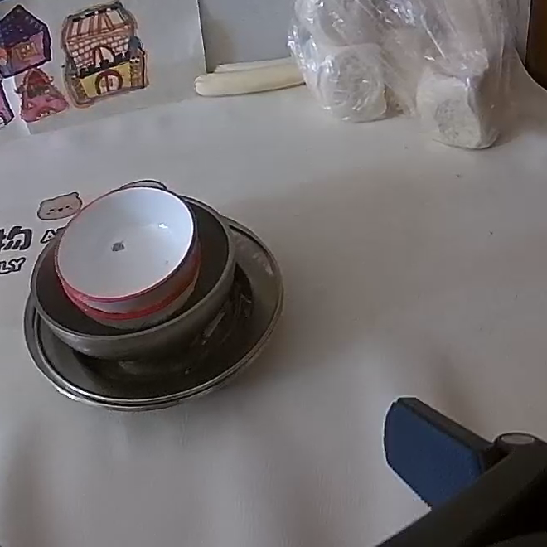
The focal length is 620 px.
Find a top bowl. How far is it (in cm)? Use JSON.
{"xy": [132, 237], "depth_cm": 39.6}
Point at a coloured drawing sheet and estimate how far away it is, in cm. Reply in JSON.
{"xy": [40, 21], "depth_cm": 55.9}
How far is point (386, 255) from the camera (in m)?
0.421
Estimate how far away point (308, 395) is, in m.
0.349
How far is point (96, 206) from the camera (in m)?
0.399
